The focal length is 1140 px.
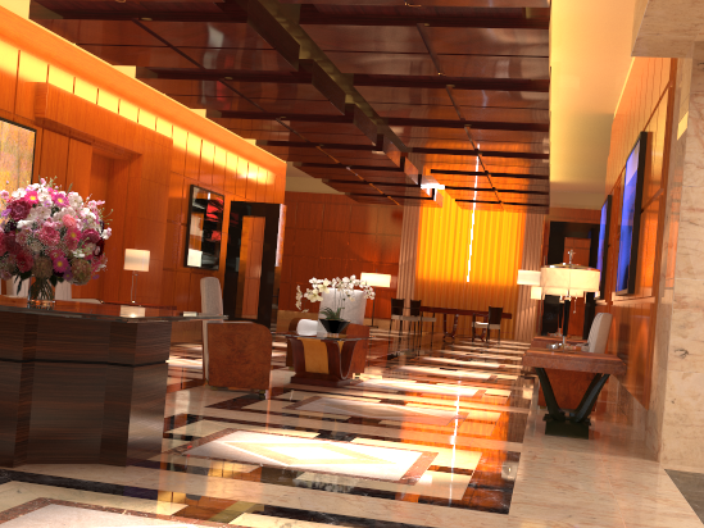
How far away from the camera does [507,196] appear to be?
82.2ft

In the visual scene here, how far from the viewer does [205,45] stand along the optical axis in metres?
11.3

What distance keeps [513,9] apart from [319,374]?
3900 mm

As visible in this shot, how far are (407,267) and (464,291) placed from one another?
1.74 meters

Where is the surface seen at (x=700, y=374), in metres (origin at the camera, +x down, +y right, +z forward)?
(0.71, 2.22, 7.52)

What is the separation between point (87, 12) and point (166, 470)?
20.8 feet

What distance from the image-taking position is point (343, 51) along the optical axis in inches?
442

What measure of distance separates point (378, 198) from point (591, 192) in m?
7.02

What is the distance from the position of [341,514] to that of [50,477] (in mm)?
1308

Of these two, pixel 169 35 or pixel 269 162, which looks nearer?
pixel 169 35

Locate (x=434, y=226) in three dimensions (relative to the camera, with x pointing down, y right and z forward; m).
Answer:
(-1.07, 2.29, 32.53)

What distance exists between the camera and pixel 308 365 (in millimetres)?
11135

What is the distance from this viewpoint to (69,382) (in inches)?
209

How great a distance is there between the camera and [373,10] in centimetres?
992

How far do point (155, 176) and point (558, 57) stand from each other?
6.32 metres

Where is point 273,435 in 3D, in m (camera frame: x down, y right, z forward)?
(1.07, -0.49, 7.10)

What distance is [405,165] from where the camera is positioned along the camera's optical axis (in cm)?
2179

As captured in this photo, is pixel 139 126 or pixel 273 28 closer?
pixel 273 28

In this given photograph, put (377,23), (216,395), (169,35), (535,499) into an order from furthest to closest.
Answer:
(169,35) → (377,23) → (216,395) → (535,499)

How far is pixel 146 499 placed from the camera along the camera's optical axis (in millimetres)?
4677

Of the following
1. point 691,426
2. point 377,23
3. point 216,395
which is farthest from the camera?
point 377,23

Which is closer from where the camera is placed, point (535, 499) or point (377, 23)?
point (535, 499)

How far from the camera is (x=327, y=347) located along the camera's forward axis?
10960 millimetres
